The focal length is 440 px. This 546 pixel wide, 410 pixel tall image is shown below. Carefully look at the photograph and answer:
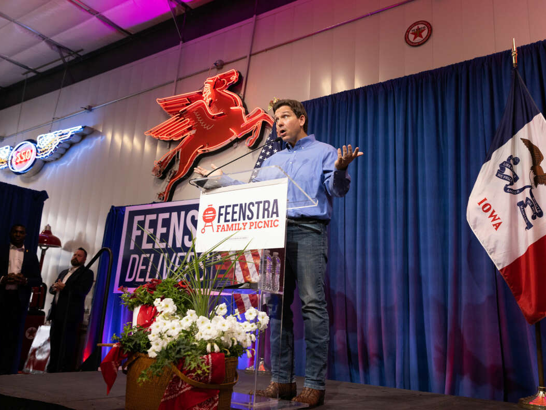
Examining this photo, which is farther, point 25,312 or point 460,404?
point 25,312

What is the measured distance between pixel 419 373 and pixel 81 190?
5.46m

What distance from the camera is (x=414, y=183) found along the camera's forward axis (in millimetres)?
3396

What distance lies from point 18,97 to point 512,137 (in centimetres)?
863

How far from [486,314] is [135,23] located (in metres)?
6.00

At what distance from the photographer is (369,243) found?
3498 millimetres

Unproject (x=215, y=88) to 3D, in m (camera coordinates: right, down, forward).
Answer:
(-0.68, -1.38, 5.25)

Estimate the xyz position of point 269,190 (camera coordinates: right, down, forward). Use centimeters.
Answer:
(-1, -6, 176)

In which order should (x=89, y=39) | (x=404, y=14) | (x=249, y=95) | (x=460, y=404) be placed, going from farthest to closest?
1. (x=89, y=39)
2. (x=249, y=95)
3. (x=404, y=14)
4. (x=460, y=404)

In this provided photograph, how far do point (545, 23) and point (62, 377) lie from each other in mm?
4143

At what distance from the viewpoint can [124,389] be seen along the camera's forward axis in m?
2.25

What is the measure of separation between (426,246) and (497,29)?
1.90 m

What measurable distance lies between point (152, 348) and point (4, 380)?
1.39m

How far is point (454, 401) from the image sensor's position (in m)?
2.25

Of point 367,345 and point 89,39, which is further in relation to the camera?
point 89,39

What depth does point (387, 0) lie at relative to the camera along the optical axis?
4219 millimetres

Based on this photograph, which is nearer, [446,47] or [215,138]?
[446,47]

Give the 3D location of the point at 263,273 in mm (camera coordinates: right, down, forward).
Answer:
(-38, 271, 1756)

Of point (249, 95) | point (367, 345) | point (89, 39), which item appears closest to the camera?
point (367, 345)

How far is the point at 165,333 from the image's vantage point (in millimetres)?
1469

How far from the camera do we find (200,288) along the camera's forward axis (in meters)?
1.68

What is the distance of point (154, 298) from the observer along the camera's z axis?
1724 millimetres

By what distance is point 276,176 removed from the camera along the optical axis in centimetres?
193
